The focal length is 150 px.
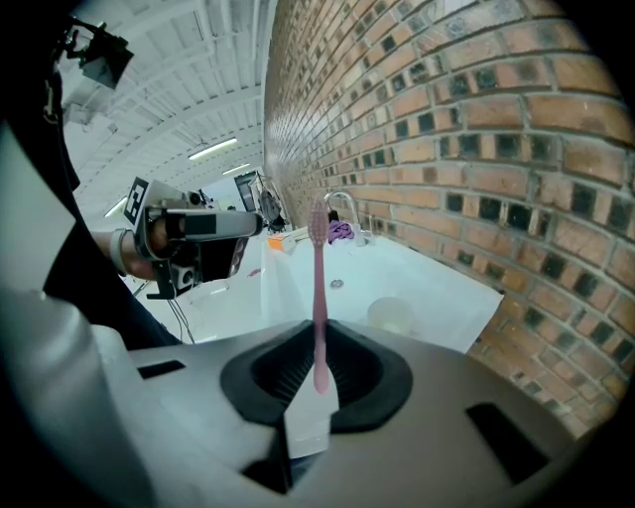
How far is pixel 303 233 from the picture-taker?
3.137 ft

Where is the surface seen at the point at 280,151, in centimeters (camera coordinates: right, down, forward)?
(-54.4, -137.0, 181.6)

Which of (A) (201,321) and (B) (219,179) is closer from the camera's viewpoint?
(A) (201,321)

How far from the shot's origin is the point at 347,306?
1.287ft

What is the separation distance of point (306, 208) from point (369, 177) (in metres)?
1.205

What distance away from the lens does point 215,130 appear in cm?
251.6

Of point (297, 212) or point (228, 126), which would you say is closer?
point (297, 212)

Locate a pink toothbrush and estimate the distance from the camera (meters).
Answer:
(317, 299), 0.116 meters

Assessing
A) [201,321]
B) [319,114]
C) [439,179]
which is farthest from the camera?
[201,321]

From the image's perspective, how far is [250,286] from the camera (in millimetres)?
2074

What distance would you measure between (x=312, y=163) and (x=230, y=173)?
5753mm

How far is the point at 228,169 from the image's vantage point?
4.768 meters

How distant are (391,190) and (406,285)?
11.64 inches

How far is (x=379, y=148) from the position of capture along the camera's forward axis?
1.310 feet

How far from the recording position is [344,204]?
30.51 inches

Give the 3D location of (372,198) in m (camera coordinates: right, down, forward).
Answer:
(0.204, -0.199, 0.544)

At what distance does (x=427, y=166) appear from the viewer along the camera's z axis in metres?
0.288

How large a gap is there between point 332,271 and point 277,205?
2318 mm

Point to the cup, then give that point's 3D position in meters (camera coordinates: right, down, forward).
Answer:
[390, 314], at (0.128, 0.115, 0.245)
